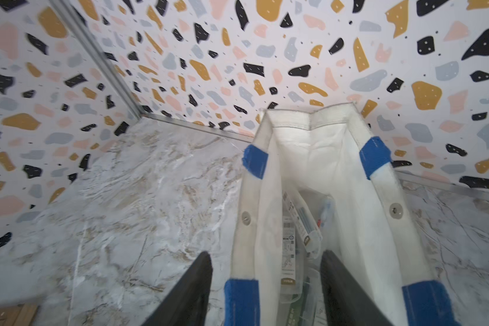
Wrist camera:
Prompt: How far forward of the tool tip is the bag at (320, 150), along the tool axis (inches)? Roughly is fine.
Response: 9in

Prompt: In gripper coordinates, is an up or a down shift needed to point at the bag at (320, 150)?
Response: down

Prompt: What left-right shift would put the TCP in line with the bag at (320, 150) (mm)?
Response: right: 89mm

